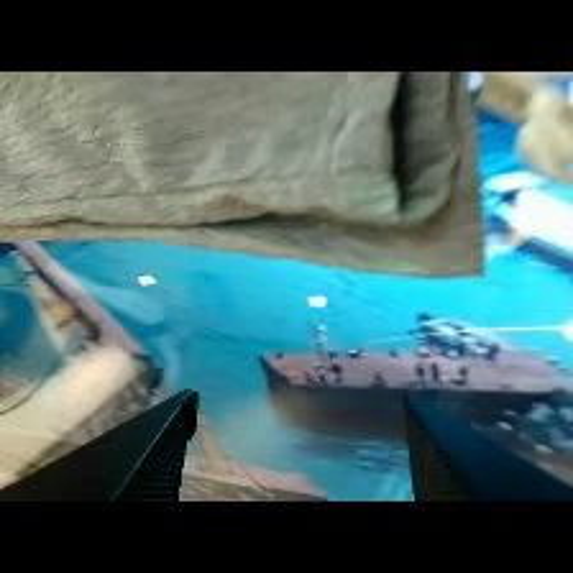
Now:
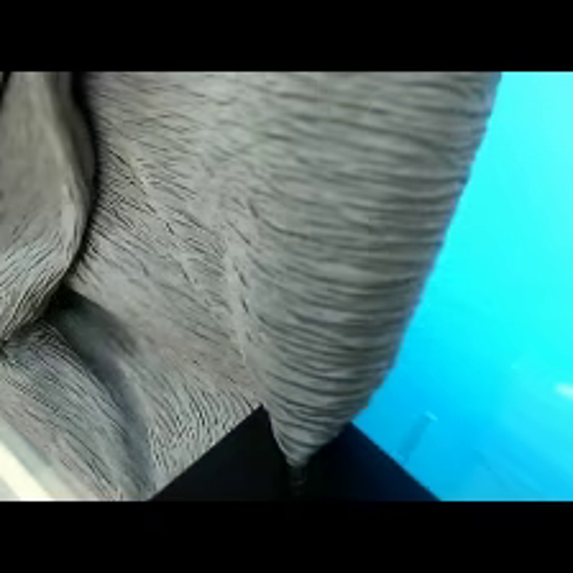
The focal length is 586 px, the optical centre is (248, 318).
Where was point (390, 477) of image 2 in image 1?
on the gripper
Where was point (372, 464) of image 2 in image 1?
on the gripper
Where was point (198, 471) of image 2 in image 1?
on the gripper
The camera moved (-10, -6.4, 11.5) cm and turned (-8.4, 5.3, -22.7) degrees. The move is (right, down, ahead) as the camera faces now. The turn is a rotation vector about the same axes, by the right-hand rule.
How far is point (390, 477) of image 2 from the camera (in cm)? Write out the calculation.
In image 1: it moves with the camera, so can't triangulate
Depth ~ 11.2 cm
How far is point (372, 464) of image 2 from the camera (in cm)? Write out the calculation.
In image 1: it moves with the camera, so can't triangulate
Depth ~ 11.8 cm
